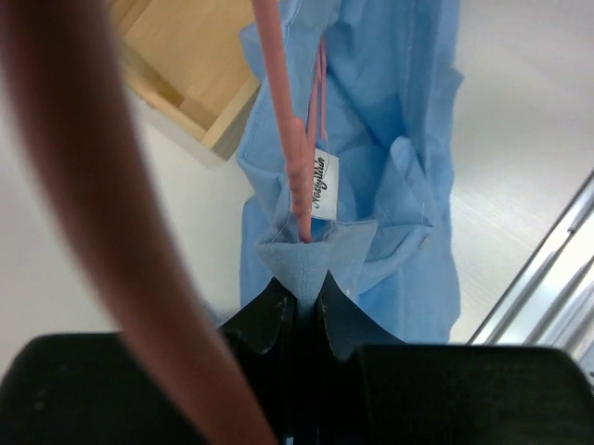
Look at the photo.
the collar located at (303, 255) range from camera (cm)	10.8
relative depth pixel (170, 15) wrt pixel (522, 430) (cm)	43.6
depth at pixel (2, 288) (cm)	46.7
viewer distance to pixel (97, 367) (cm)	3.3
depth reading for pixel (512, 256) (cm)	37.6
